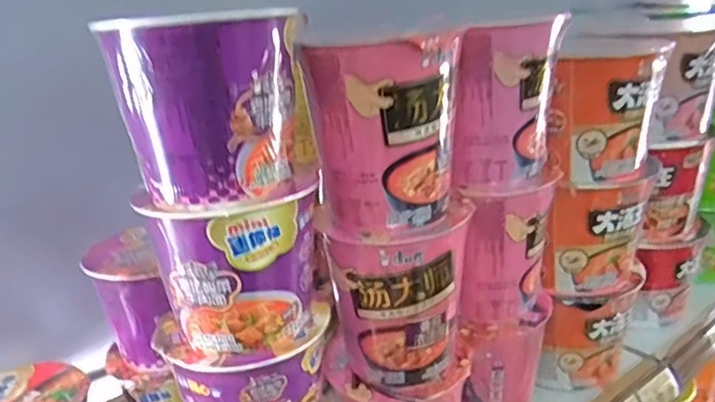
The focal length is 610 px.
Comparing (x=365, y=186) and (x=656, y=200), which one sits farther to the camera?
(x=656, y=200)

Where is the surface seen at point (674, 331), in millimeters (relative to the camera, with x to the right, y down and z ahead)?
(350, 144, 671)

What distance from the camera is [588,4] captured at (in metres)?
1.032

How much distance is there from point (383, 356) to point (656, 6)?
87.0 centimetres

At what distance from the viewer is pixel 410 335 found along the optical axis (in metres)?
0.403

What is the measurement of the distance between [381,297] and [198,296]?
11.6cm

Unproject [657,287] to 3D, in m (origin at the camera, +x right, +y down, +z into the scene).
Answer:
(0.321, 0.092, 0.651)

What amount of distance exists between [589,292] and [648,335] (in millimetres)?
183

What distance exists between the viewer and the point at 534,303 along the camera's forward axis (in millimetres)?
503

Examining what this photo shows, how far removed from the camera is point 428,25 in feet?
4.800

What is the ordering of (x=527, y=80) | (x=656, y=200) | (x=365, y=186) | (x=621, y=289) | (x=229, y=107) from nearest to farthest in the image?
1. (x=229, y=107)
2. (x=365, y=186)
3. (x=527, y=80)
4. (x=621, y=289)
5. (x=656, y=200)

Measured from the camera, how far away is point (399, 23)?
1.536 meters

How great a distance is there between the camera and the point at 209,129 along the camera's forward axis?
11.79 inches

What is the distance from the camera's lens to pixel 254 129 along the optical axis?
1.015 ft

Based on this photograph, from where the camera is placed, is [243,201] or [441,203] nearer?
[243,201]

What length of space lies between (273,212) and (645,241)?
0.468 m

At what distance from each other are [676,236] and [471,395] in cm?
30.6

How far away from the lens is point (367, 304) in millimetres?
396

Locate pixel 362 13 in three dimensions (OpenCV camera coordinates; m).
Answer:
(0.014, -0.500, 1.620)

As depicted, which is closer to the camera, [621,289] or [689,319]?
[621,289]

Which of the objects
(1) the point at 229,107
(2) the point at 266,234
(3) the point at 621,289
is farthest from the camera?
(3) the point at 621,289

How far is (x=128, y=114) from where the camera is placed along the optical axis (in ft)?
1.032

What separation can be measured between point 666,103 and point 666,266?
6.96 inches
